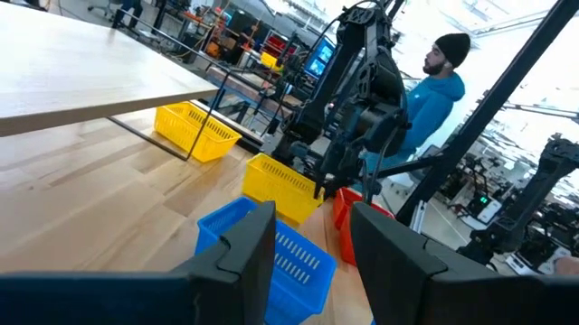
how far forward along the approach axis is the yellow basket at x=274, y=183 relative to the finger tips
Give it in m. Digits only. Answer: 0.40
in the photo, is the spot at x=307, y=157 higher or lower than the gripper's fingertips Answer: higher
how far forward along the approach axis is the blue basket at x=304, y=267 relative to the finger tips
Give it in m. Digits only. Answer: 0.23
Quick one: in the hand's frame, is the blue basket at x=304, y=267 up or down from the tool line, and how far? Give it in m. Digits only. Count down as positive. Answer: 0.21
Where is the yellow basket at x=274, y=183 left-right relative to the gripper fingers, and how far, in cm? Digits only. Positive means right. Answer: -4
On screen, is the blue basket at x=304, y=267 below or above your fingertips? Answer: below
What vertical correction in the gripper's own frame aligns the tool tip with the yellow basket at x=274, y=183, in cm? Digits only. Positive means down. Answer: 16
